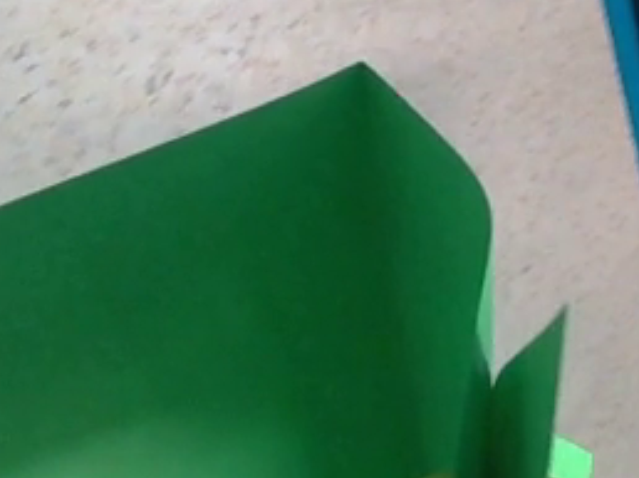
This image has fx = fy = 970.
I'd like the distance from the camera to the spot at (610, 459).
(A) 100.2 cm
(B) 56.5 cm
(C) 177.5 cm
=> (B)
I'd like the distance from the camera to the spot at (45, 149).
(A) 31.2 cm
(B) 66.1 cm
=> (A)
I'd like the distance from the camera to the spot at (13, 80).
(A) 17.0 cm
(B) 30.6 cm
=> (B)
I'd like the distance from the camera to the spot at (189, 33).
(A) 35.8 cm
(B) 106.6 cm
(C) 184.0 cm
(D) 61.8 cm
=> (A)
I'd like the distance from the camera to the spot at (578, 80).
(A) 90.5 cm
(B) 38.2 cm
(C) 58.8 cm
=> (C)
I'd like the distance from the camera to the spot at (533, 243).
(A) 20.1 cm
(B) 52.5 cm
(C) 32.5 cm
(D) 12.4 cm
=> (B)
